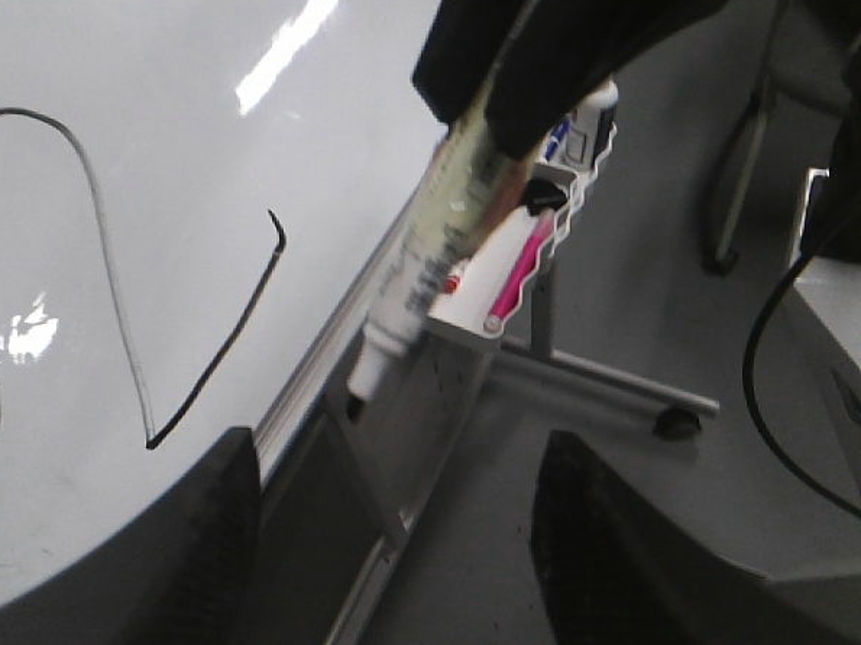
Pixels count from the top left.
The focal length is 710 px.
If the end effector travels 10 cm straight along where it's pointed, does it stop short of the white marker located at (420, 268)? Return a boolean.
Answer: false
If the end effector travels 12 cm straight along where it's pointed, does it stop short of the grey rail located at (319, 378)? Return a boolean.
Answer: true
If the end effector travels 50 cm straight along where it's pointed, does it stop short of the whiteboard located at (154, 75)? Return a boolean.
Answer: false
How much should the claw move across and up or down to aim at the whiteboard located at (154, 75)?
Answer: 11.5 cm to the left / 4.1 cm up
